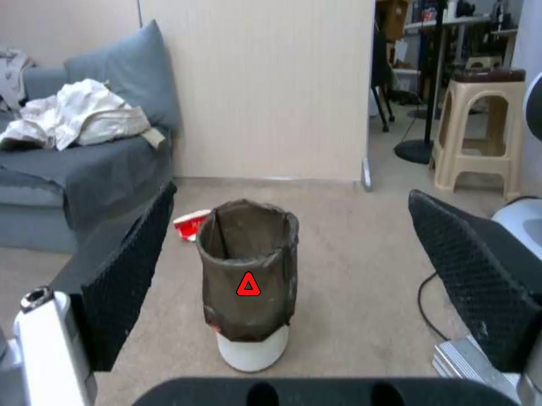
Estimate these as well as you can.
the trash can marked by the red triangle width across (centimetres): 21.9
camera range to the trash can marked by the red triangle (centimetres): 58.3
